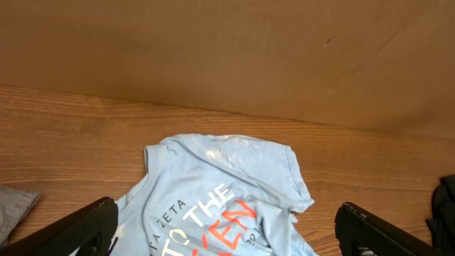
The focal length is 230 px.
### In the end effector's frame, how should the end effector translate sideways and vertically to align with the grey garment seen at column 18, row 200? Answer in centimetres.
You'd move 25.7 centimetres left and 12.9 centimetres down.

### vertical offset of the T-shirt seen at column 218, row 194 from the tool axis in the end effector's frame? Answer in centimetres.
It's 22.3 centimetres down.

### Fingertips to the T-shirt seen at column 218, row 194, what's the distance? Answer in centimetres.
The T-shirt seen at column 218, row 194 is 34.2 centimetres away.

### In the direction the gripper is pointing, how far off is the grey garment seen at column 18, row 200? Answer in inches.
The grey garment seen at column 18, row 200: 5.6 inches.

